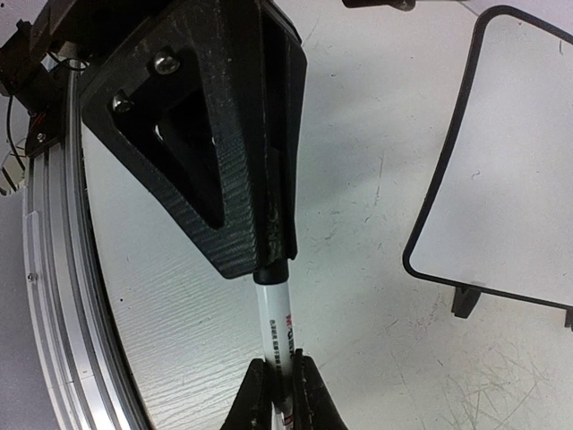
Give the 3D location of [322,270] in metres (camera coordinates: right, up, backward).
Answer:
(0.038, -0.048, -0.267)

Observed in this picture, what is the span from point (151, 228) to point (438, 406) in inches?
12.60

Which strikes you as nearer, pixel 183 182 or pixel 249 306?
pixel 183 182

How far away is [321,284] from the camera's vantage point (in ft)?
0.859

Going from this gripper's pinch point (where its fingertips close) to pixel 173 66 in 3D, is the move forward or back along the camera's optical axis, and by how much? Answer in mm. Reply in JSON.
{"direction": "back", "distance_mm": 19}

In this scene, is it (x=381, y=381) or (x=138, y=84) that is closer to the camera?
(x=138, y=84)

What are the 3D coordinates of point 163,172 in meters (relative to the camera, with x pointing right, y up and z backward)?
(-0.035, 0.013, -0.088)

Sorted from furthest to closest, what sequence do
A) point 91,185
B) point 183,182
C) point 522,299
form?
1. point 91,185
2. point 522,299
3. point 183,182

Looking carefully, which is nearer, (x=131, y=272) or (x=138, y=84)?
(x=138, y=84)

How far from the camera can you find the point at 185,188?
9.1 centimetres

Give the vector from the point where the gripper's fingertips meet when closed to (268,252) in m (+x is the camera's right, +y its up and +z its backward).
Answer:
(-0.005, 0.041, 0.010)

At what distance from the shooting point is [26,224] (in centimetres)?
29.3

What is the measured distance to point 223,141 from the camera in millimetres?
76

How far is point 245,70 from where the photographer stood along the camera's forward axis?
7.2 centimetres

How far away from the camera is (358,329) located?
24.5cm

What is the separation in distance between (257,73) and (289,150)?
0.028 metres

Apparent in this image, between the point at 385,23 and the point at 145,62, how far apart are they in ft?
1.524

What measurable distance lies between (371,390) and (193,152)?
23.2 centimetres

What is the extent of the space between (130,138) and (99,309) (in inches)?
9.68

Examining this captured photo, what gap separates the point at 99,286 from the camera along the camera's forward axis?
0.272 metres

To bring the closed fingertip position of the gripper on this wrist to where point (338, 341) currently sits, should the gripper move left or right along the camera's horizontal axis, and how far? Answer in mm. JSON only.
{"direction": "right", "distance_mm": 48}

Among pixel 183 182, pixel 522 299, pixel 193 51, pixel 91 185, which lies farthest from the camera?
pixel 91 185

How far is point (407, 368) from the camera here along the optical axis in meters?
0.227

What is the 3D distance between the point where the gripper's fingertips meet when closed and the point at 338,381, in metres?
0.167

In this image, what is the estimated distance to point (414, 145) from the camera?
309 millimetres

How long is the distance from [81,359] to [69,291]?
72 millimetres

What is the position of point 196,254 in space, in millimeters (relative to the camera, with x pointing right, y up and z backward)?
(-77, -37, -280)
